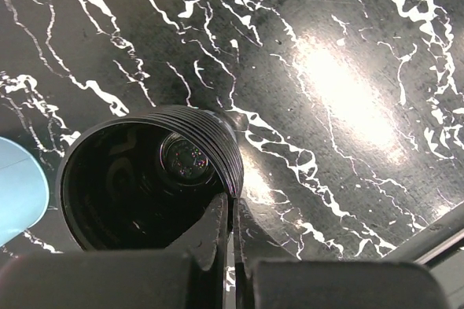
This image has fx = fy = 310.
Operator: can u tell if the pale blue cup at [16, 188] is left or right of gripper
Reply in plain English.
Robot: Left!
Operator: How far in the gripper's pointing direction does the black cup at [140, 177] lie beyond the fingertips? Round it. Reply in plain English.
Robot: Roughly 5 cm ahead of the tips.
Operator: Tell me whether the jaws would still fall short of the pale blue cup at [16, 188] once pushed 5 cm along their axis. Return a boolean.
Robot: true
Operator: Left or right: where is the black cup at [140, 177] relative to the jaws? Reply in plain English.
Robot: Left, I think.
